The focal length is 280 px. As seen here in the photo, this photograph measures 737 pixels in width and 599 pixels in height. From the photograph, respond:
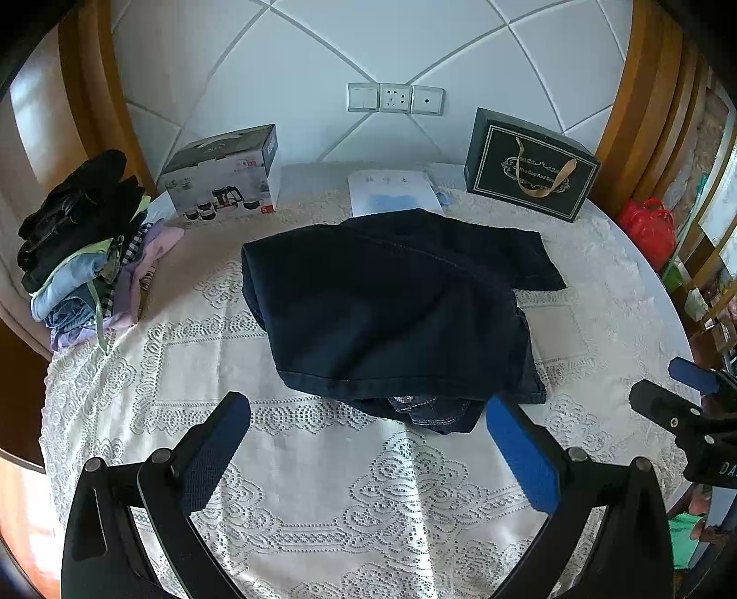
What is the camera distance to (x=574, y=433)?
269 millimetres

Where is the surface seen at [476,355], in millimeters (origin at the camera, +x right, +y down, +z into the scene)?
(103, 43, 249)

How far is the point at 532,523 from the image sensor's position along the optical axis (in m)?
0.211

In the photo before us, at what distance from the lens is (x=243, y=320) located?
1.181 ft

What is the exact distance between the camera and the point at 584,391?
0.301 m

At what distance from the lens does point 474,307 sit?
27.1 cm

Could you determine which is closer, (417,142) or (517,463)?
(517,463)

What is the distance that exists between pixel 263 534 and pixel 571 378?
1.426 feet

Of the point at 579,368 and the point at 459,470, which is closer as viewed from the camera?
the point at 459,470

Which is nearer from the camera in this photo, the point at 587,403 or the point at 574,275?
the point at 587,403

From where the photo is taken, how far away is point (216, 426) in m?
0.078

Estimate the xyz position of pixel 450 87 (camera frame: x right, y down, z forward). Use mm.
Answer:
(224, -597, 556)

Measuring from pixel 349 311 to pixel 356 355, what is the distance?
36 mm

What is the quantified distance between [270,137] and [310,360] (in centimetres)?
43.1

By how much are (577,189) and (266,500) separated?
0.763 metres

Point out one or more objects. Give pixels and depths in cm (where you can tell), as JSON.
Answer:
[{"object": "black gift bag", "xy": [529, 171], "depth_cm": 45.4}, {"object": "tea-set box", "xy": [225, 175], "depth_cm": 40.3}, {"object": "lace-covered round table", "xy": [322, 483]}]

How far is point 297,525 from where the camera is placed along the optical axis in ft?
0.724

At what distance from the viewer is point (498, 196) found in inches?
20.82
